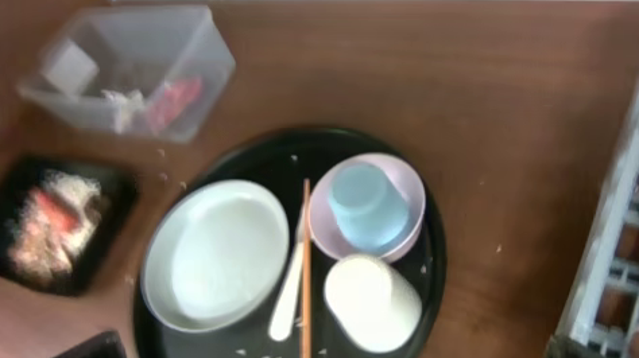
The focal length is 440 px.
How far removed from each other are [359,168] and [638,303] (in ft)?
0.83

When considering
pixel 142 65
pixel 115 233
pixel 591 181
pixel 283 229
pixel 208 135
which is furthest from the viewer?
pixel 142 65

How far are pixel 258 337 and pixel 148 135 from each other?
1.278 ft

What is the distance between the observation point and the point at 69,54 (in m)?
0.77

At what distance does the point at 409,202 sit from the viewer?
0.43 m

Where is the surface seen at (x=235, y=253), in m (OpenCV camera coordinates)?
(-0.098, 0.088, 0.514)

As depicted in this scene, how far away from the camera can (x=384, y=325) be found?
0.35 metres

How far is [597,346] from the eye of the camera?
328 millimetres

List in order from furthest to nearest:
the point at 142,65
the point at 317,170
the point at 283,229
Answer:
the point at 142,65
the point at 317,170
the point at 283,229

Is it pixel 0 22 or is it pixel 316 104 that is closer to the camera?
pixel 316 104

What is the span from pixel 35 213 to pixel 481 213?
2.108 feet

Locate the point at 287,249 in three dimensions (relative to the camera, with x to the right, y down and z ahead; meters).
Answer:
(-0.035, 0.080, 0.490)

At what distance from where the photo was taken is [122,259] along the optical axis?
580 millimetres

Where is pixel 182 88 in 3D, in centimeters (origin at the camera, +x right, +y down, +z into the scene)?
(-19.0, -12.6, 62.0)

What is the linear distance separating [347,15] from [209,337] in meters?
0.51

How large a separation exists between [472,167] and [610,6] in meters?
0.27

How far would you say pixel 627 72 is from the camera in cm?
46.5

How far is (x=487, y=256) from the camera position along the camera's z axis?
414 millimetres

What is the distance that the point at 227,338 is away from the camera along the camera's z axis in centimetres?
46.0

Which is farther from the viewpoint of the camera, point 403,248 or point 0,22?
point 0,22

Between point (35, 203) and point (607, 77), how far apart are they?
0.79 metres

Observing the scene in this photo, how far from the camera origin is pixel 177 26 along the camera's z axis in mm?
699

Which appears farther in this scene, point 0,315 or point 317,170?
point 0,315
